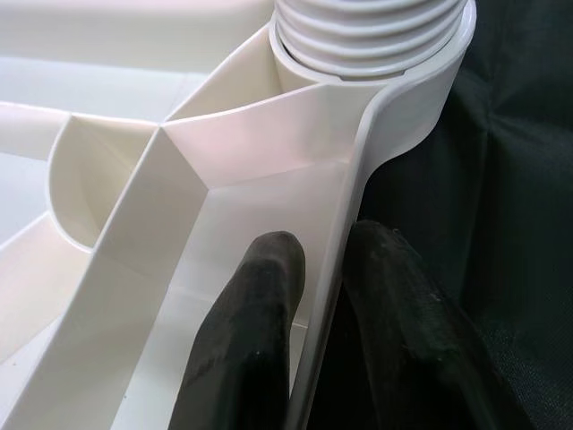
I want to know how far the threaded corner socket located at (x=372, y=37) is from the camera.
3.5 inches

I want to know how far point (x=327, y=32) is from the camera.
3.6 inches

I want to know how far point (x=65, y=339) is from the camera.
3.9 inches

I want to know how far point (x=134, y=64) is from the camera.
7.5 inches

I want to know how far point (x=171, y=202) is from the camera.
5.1 inches

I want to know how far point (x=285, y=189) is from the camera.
5.5 inches

